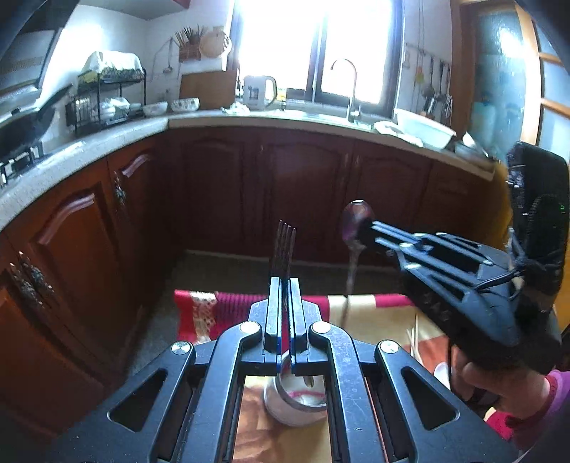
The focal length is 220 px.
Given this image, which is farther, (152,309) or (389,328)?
(152,309)

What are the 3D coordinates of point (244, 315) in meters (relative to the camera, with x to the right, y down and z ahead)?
(-0.063, 0.138, 0.346)

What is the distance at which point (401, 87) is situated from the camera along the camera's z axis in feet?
3.485

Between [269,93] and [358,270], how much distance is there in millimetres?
1151

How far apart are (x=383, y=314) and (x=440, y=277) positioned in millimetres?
325

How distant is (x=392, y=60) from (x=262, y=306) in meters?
1.670

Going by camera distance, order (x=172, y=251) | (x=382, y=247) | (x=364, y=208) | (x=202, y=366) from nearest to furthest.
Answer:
(x=202, y=366) → (x=382, y=247) → (x=364, y=208) → (x=172, y=251)

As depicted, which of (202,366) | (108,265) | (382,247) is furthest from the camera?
(108,265)

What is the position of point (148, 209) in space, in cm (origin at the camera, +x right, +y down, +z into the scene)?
(-54.6, -9.6, 77.4)

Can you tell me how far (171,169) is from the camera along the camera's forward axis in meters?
0.888

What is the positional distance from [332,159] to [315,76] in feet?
2.450

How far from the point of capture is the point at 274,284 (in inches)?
4.50

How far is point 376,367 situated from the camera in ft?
0.209

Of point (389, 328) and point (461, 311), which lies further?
point (389, 328)

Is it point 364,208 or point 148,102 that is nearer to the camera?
point 364,208

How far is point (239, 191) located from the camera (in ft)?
3.151

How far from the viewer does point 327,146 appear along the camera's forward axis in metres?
0.829

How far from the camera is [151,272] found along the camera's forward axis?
84.6 centimetres

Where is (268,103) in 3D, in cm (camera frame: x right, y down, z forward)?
(-7.6, -74.0, 110.3)

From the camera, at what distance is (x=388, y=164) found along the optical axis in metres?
0.847

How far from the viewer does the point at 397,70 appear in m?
1.012

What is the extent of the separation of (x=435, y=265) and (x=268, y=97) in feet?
4.226

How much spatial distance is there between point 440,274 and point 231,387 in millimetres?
109
